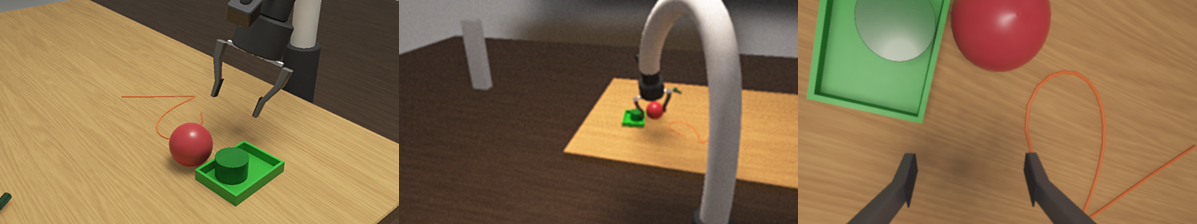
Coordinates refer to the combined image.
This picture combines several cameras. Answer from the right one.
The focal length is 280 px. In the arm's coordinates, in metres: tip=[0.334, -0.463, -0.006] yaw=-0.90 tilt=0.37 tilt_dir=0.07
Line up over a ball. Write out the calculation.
Ball: at (1001, 17)
Where the gripper would land: (953, 136)
Gap right in the image ~ 0.018 m
Gap up in the image ~ 0.085 m
Image right, in the arm's axes = (cos(yaw), sin(yaw)) = (cos(-0.90), sin(-0.90)) = (0.622, -0.783)
Image up, in the arm's axes = (-sin(yaw), cos(yaw)) = (0.783, 0.622)
Move = gap right * image right + gap up * image up = 0.018 * (0.622, -0.783) + 0.085 * (0.783, 0.622) = (0.078, 0.039) m
New position = tip + move = (0.334, -0.463) + (0.078, 0.039) = (0.412, -0.424) m
Distance to move = sqrt(0.078**2 + 0.039**2) = 0.087 m
Lined up to begin with (within 0.02 m)? 0.087 >= 0.02, so no
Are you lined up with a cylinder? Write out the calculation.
Cylinder: at (895, 19)
Where the gripper would land: (953, 136)
Gap right in the image ~ -0.041 m
Gap up in the image ~ 0.086 m
Image right, in the arm's axes = (cos(yaw), sin(yaw)) = (cos(-0.90), sin(-0.90)) = (0.622, -0.783)
Image up, in the arm's axes = (-sin(yaw), cos(yaw)) = (0.783, 0.622)
Move = gap right * image right + gap up * image up = -0.041 * (0.622, -0.783) + 0.086 * (0.783, 0.622) = (0.042, 0.086) m
New position = tip + move = (0.334, -0.463) + (0.042, 0.086) = (0.376, -0.377) m
Distance to move = sqrt(0.042**2 + 0.086**2) = 0.096 m
Lined up (within 0.02 m)? 0.096 >= 0.02, so no
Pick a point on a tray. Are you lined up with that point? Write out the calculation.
Tray: at (851, 59)
Where the gripper would land: (953, 136)
Gap right in the image ~ -0.075 m
Gap up in the image ~ 0.062 m
Image right, in the arm's axes = (cos(yaw), sin(yaw)) = (cos(-0.90), sin(-0.90)) = (0.622, -0.783)
Image up, in the arm's axes = (-sin(yaw), cos(yaw)) = (0.783, 0.622)
Move = gap right * image right + gap up * image up = -0.075 * (0.622, -0.783) + 0.062 * (0.783, 0.622) = (0.002, 0.097) m
New position = tip + move = (0.334, -0.463) + (0.002, 0.097) = (0.336, -0.366) m
Distance to move = sqrt(0.002**2 + 0.097**2) = 0.097 m
Lined up (within 0.02 m)? 0.097 >= 0.02, so no
